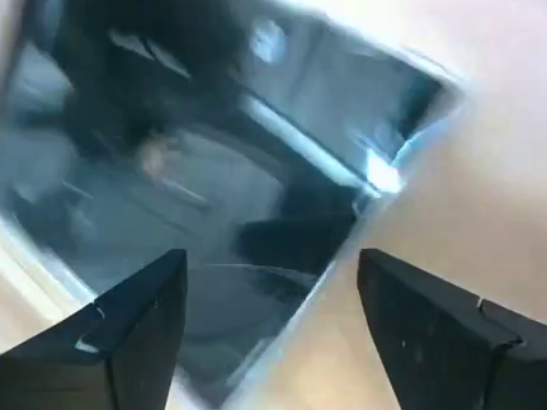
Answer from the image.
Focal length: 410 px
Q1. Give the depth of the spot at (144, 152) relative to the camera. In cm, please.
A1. 14.1 cm

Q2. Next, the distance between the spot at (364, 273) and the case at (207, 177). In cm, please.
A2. 5.9 cm

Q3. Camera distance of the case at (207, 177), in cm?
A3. 13.4 cm

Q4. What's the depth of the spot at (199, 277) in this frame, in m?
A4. 0.137 m

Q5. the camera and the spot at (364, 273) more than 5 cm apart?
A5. yes

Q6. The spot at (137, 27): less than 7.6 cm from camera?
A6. no

